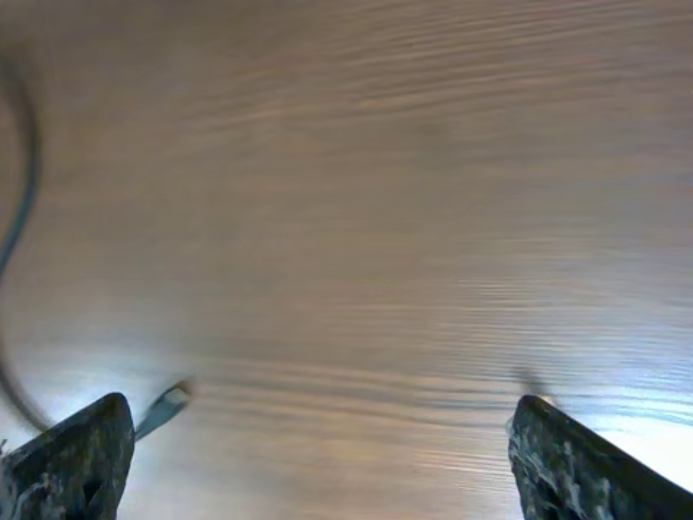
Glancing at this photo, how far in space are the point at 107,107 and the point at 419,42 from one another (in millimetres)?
194

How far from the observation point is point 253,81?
0.863 ft

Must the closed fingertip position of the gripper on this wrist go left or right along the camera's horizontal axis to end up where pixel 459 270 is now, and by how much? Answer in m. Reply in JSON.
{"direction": "right", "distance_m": 0.067}

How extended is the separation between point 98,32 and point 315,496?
0.321m

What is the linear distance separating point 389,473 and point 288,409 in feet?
0.235

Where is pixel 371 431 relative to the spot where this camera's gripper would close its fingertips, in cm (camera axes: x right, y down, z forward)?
(2.1, 6.8, 18.6)

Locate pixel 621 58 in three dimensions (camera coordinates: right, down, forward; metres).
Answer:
(0.128, -0.094, 0.225)

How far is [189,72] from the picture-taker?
270mm

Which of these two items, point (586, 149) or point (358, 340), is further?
point (358, 340)

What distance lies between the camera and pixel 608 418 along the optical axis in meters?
0.252

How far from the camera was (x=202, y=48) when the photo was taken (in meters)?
0.266

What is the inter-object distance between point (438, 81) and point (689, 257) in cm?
14.8

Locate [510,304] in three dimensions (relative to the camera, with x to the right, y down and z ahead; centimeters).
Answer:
(8.6, 2.3, 25.3)

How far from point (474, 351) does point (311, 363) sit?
94 mm

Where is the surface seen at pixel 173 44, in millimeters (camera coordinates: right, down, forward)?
(-102, -128, 269)

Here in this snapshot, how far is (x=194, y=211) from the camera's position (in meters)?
0.283

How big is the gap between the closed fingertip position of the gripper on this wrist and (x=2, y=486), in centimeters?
5.4

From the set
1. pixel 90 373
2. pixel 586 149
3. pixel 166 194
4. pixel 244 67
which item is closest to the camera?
pixel 586 149

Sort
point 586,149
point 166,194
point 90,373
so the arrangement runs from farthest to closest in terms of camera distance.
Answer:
1. point 90,373
2. point 166,194
3. point 586,149

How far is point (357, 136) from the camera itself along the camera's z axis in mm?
256

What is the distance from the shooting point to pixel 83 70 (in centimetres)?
28.4

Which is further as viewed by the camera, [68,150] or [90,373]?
[90,373]

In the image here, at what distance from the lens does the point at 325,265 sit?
271mm

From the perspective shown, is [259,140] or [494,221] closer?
[494,221]

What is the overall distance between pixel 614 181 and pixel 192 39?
23.9 cm

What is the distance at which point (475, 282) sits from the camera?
0.835 ft

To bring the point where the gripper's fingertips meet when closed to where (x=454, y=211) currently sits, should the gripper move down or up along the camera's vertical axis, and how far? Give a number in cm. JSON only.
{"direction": "up", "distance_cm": 6.0}
